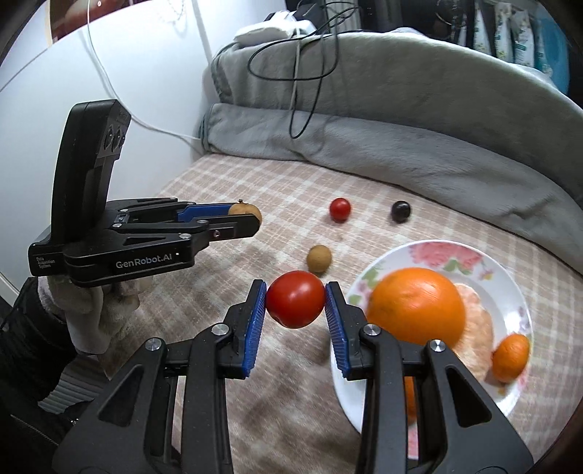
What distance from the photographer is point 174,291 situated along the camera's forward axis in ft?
0.714

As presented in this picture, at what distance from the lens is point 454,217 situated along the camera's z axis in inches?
8.86

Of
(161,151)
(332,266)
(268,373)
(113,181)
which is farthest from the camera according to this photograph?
(161,151)

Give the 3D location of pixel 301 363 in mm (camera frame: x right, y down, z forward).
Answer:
(6, 105, 154)

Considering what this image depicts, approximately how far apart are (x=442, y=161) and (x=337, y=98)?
17.9 centimetres

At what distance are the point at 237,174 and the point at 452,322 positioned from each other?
352mm

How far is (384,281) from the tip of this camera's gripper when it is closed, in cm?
5.8

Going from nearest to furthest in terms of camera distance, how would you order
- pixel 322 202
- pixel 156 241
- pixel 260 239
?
pixel 156 241, pixel 260 239, pixel 322 202

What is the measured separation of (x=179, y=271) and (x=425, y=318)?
24.7 centimetres

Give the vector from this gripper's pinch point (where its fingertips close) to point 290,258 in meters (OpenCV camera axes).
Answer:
(-0.004, -0.007, 0.100)

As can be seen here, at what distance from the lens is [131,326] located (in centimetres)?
19.0

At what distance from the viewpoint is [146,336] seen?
18.0cm

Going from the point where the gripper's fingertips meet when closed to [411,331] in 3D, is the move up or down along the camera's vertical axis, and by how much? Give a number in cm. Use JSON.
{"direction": "down", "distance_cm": 2.1}

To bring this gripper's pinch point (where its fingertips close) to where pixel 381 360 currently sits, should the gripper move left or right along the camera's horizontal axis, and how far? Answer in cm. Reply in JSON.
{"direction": "right", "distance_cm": 2.7}

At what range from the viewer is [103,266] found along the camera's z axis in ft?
0.273

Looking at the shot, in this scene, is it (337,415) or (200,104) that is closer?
(337,415)

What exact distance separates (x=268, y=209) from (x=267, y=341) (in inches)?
6.55

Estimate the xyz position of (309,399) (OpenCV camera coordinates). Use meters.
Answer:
(0.012, 0.127, 0.131)

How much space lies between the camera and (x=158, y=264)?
10.6 cm

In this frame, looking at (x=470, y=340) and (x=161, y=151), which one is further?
(x=161, y=151)

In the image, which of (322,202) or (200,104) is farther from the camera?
(200,104)

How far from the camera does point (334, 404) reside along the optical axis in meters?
0.126

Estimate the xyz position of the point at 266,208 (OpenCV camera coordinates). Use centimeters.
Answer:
(-3.5, -2.7, 28.9)

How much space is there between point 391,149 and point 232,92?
0.341m

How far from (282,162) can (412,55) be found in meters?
0.262

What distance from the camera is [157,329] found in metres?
0.186

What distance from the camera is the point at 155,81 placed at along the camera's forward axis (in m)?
0.297
